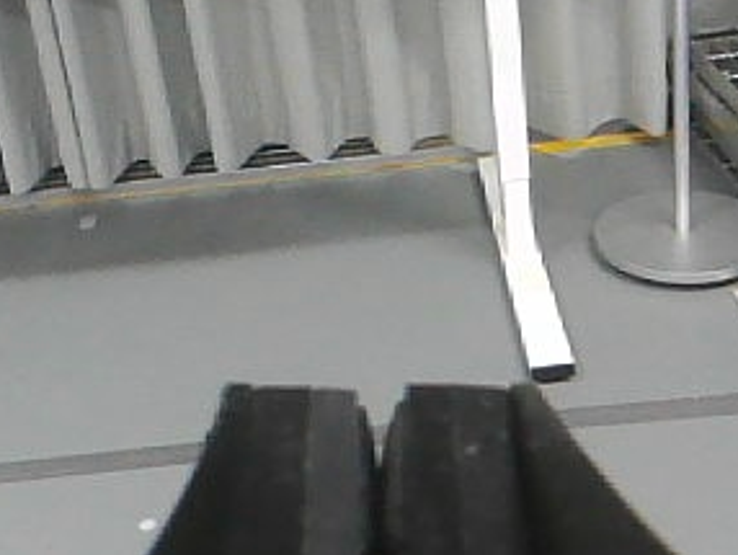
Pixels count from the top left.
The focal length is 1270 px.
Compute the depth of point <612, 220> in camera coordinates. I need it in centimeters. Roughly 205.5 centimeters.
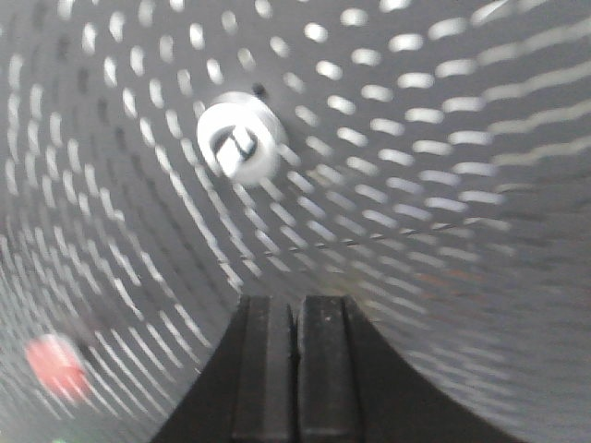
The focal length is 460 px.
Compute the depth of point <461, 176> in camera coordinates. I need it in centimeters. Roughly 20.8 centimeters.
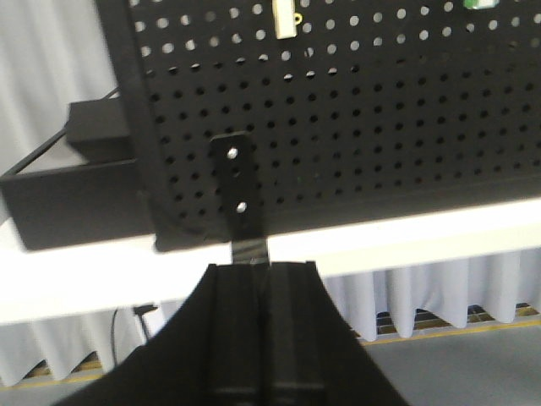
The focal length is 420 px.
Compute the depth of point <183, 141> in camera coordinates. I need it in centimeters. Roughly 31.2 centimeters.
